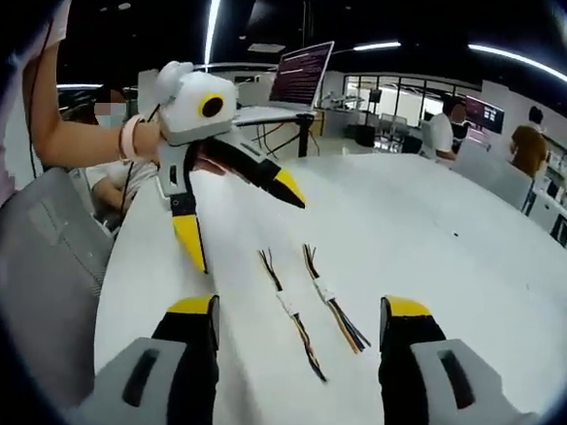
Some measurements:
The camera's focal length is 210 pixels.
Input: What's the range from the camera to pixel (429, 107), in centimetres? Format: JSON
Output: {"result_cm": 394.2}
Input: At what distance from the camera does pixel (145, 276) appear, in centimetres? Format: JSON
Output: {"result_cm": 21.6}
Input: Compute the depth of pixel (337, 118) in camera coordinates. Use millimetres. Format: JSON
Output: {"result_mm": 4604}
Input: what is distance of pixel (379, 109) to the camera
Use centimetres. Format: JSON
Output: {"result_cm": 489.9}
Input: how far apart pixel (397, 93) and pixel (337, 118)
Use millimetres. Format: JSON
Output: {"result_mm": 2096}
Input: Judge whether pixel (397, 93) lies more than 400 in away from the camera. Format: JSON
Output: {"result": false}
